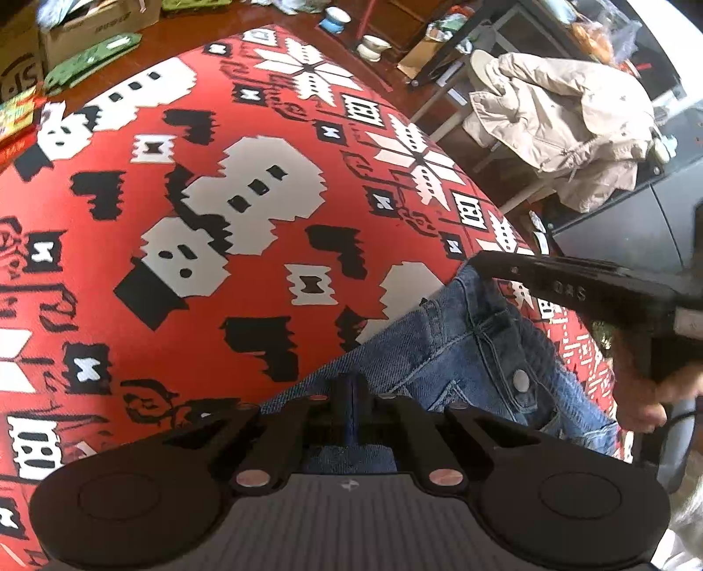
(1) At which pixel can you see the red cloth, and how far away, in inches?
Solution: x=264, y=145, 7.1 inches
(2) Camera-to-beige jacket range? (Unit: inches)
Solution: 22.5 inches
